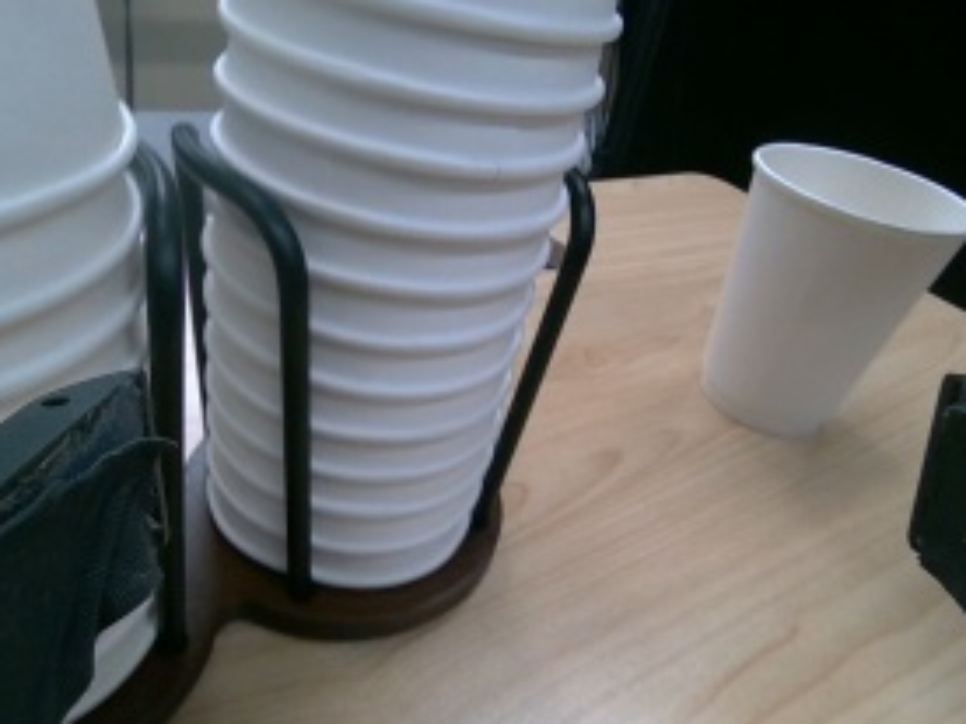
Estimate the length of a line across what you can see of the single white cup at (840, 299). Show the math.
Real span ~ 12.6 cm
Opposite edges: (806, 436), (875, 161)
Span in the image = sqrt((875 - 806)**2 + (436 - 161)**2) = 284 px
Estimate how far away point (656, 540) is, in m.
0.278
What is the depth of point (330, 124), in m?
0.147
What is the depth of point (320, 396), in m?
0.182
